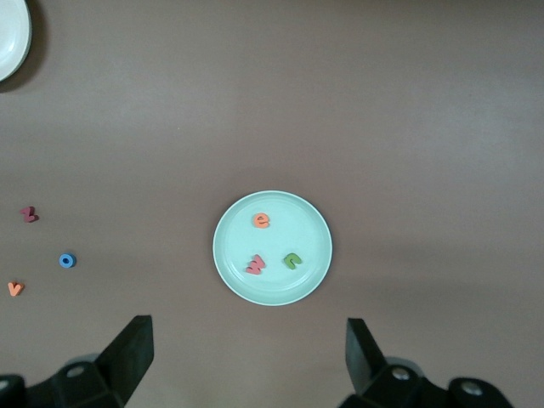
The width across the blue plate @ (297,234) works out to 197 mm.
